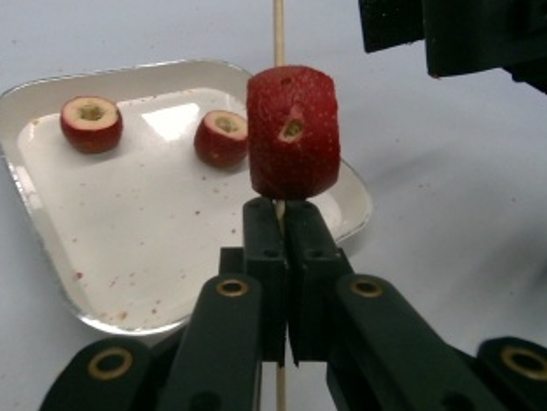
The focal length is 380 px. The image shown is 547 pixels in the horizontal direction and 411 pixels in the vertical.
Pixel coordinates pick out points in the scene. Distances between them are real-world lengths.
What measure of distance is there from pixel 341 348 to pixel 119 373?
39 millimetres

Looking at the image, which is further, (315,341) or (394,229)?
(394,229)

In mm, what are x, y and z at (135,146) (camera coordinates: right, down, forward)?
(-73, -31, 195)

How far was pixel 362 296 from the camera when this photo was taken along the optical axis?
0.069 m

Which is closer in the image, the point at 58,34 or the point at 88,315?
the point at 88,315

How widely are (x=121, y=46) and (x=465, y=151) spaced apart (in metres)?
0.262

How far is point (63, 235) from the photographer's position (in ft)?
0.493

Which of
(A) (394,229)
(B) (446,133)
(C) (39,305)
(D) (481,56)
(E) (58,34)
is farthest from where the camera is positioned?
(B) (446,133)

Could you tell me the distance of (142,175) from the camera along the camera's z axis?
0.183 m

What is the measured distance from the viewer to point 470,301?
195 mm

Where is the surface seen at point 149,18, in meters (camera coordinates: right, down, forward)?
(-0.101, -0.152, 0.299)

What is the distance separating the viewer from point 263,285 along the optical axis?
0.077m

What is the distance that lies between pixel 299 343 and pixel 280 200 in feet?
0.122

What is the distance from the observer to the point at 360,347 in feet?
0.199

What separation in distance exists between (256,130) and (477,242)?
189mm

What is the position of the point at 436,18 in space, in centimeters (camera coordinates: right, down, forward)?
(4.2, -4.8, 10.2)

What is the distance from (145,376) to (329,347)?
38mm

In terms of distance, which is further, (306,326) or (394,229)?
(394,229)

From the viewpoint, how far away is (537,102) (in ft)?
1.301

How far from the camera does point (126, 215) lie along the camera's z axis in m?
0.166

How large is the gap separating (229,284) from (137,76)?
186mm

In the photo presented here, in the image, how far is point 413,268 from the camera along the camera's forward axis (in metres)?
0.199

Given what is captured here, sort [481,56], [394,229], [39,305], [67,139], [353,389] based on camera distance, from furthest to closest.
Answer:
[394,229], [67,139], [39,305], [481,56], [353,389]
